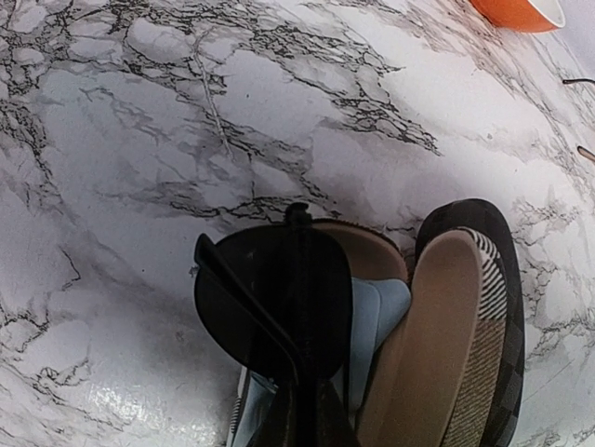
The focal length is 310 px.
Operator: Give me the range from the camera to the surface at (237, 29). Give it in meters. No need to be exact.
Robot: 0.14
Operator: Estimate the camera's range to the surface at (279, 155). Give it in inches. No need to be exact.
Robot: 5
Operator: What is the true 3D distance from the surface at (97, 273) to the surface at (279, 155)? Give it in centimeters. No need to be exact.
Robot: 9
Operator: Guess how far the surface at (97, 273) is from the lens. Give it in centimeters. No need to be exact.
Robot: 11
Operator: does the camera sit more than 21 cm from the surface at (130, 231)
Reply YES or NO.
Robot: NO
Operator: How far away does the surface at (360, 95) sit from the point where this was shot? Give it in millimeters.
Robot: 155
